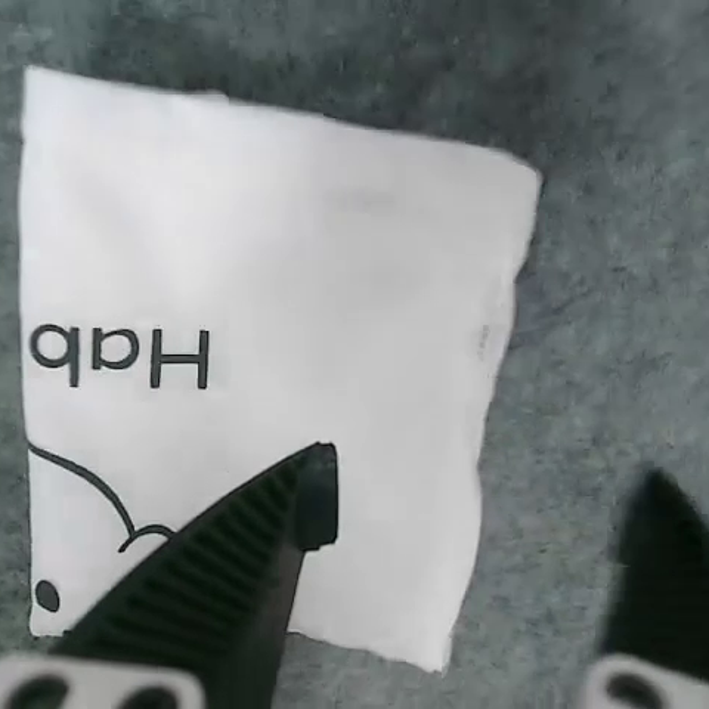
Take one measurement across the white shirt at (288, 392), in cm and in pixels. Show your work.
Real span ~ 15.0 cm
Endpoints: (21, 348), (483, 425)
Span in pixels = sqrt((483 - 21)**2 + (425 - 348)**2) = 468 px
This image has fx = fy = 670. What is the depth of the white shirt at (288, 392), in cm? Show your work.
Distance = focal length * real span / span in pixels = 670 * 15.0 / 468 = 21.5 cm
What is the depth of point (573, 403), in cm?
22.7
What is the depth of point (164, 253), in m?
0.207
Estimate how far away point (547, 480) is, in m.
0.231
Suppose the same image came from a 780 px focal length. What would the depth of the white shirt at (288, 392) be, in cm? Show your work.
Distance = focal length * real span / span in pixels = 780 * 15.0 / 468 = 25.0 cm
